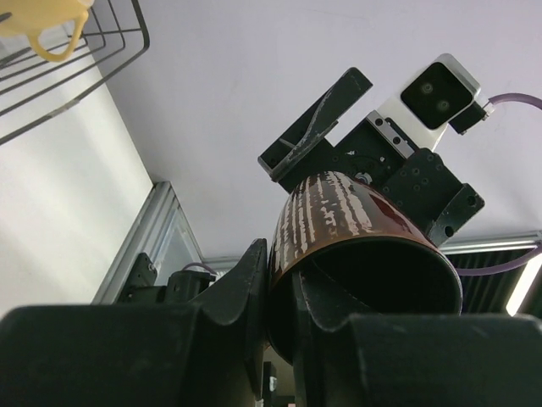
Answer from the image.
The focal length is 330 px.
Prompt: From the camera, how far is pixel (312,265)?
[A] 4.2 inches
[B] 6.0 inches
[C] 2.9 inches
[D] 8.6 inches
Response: [A] 4.2 inches

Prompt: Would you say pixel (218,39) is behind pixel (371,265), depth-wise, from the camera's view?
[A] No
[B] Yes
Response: [B] Yes

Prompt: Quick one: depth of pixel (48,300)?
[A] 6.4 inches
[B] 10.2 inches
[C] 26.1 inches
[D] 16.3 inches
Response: [D] 16.3 inches

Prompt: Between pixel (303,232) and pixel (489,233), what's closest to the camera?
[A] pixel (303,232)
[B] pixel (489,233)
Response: [A] pixel (303,232)

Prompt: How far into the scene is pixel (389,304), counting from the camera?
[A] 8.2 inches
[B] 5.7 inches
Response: [B] 5.7 inches

